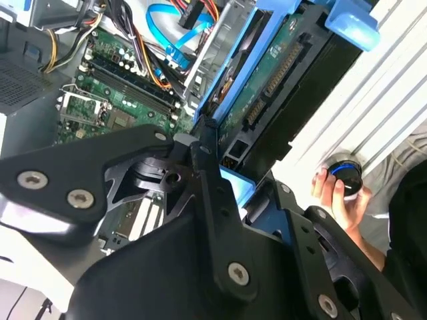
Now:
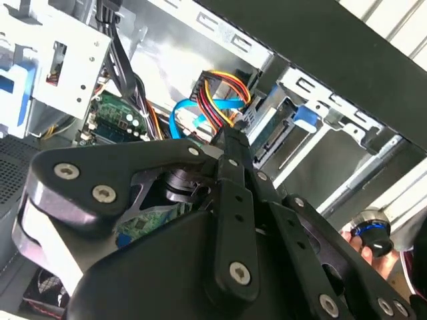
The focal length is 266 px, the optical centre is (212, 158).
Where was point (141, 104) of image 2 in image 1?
[129, 27]
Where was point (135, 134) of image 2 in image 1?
[126, 67]
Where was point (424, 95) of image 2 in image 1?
out of view
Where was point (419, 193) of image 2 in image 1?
[387, 135]
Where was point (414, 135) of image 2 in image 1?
hidden
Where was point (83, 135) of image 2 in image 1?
[81, 66]
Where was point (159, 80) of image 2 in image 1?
hidden
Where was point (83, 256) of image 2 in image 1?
on the gripper
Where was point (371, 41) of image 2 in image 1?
out of view
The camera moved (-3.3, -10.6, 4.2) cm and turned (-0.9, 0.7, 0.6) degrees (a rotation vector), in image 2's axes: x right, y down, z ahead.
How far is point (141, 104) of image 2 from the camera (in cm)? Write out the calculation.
Match in image 1: (129, 27)
Lens distortion: small
Corrected for the turn = (129, 27) rotated by (0.9, -0.7, -0.6) degrees = (123, 22)
Parallax in y = 22 - 104 = -82 px
Pixels from centre = 22 - 158 = -136 px
Depth = (focal length * move down - pixels from centre * move ahead) / parallax = (266 * (-10.6) - (-136) * 4.2) / (-82) = (-2819.6 - (-571.2)) / (-82) = -2248.4 / (-82) = 27.4 cm
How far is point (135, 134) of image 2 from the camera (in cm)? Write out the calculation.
Match in image 1: (126, 67)
Lens distortion: small
Corrected for the turn = (126, 67) rotated by (0.9, -0.7, -0.6) degrees = (121, 63)
Parallax in y = 63 - 134 = -71 px
Pixels from centre = 63 - 158 = -95 px
Depth = (focal length * move down - pixels from centre * move ahead) / parallax = (266 * (-10.6) - (-95) * 4.2) / (-71) = (-2819.6 - (-399)) / (-71) = -2420.6 / (-71) = 34.1 cm
